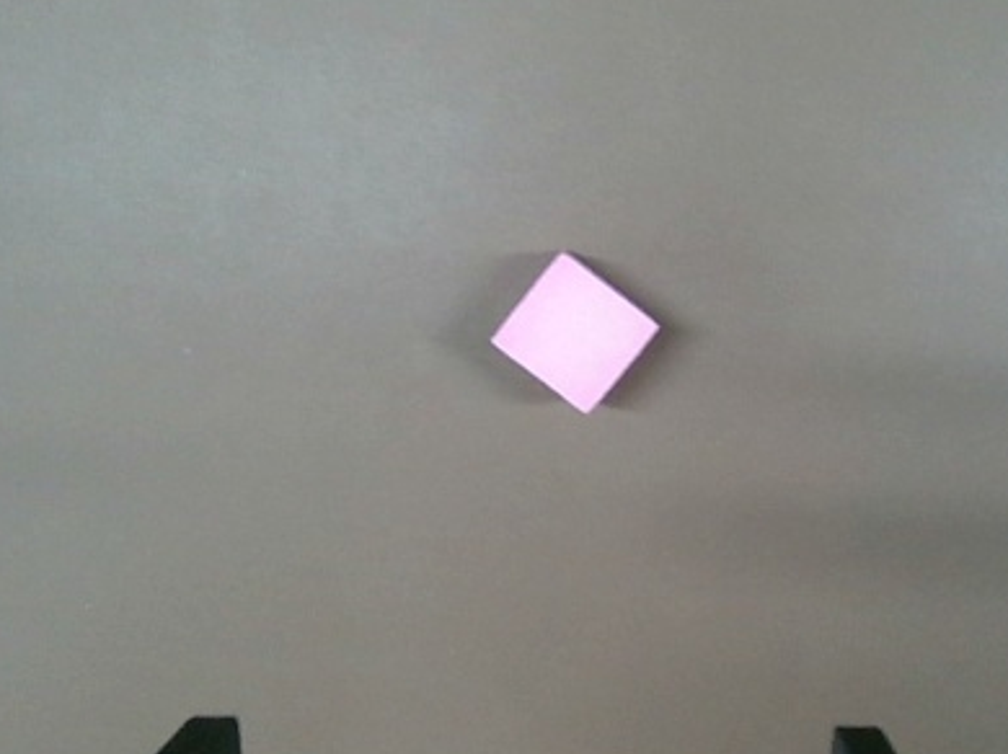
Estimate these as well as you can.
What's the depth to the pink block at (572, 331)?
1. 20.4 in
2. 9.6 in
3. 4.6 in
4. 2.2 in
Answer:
1
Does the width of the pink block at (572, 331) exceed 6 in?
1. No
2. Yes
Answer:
1
